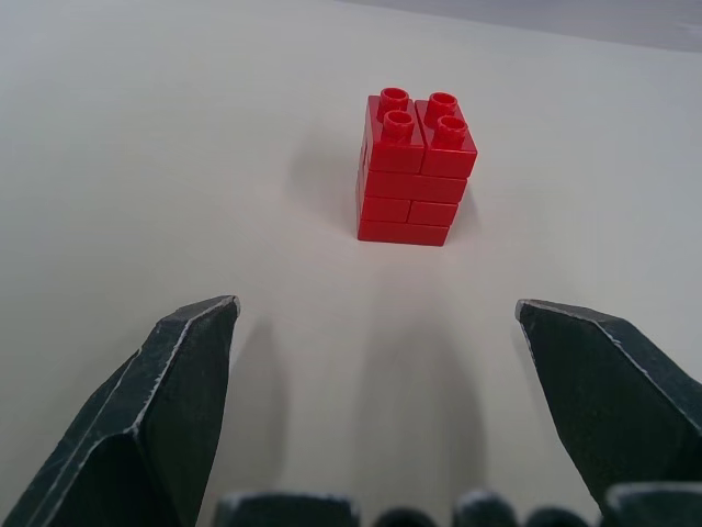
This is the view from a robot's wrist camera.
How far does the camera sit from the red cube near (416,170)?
131 millimeters

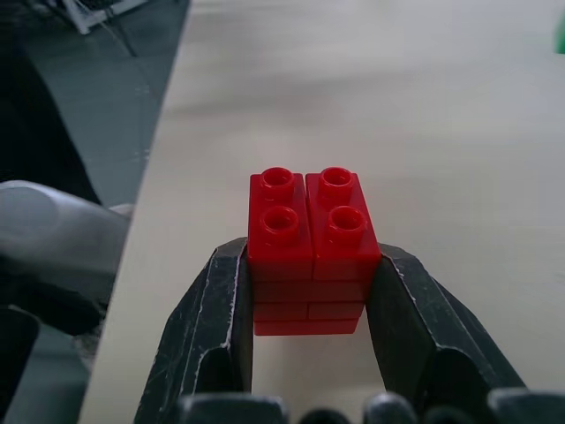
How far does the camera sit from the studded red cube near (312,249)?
78 millimeters

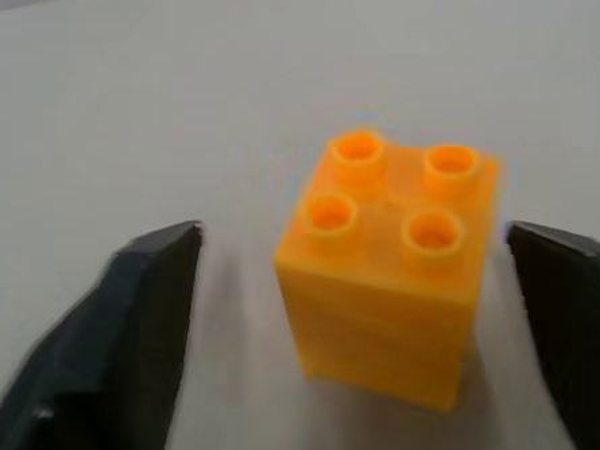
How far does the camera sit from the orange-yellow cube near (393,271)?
83 millimeters

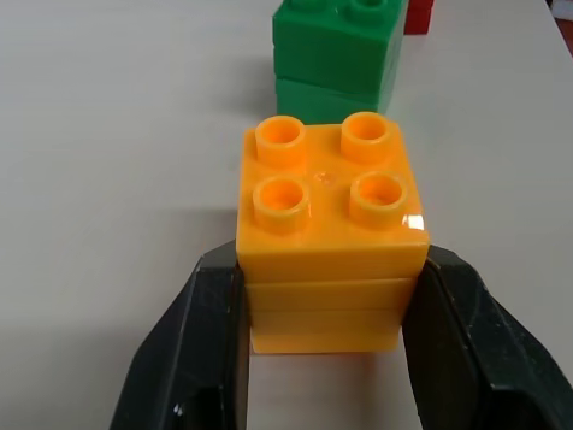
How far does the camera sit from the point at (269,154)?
88 millimeters

